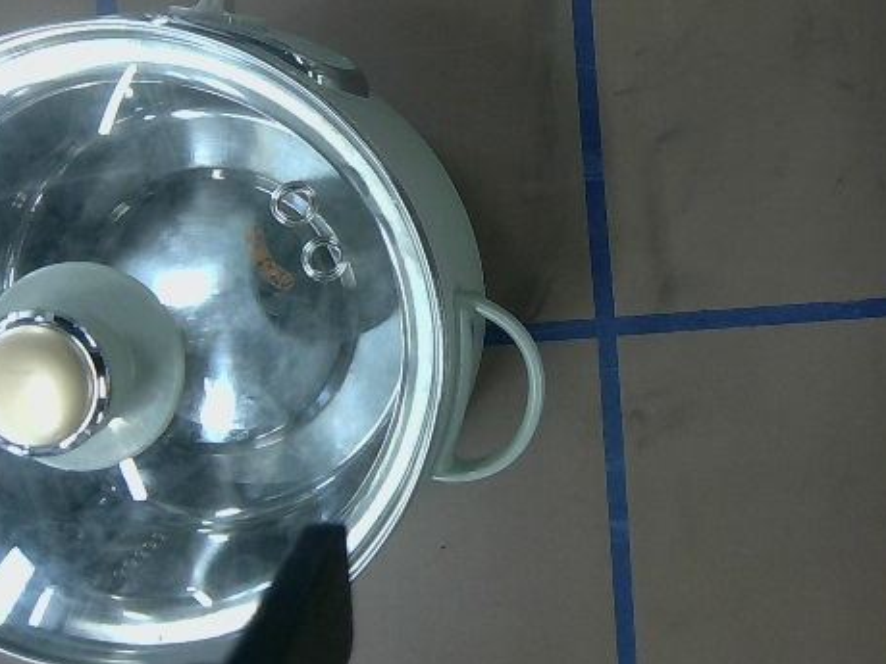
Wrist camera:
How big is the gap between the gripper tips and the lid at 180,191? 27.4 cm away.
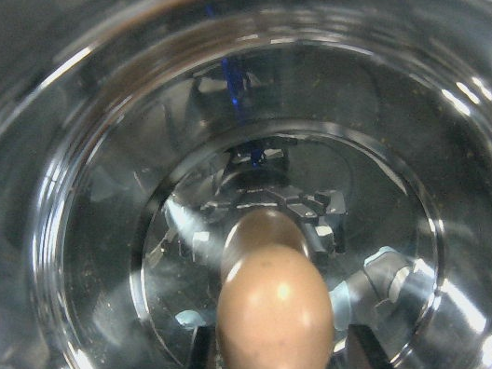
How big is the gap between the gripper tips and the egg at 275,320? 3.7 cm away.
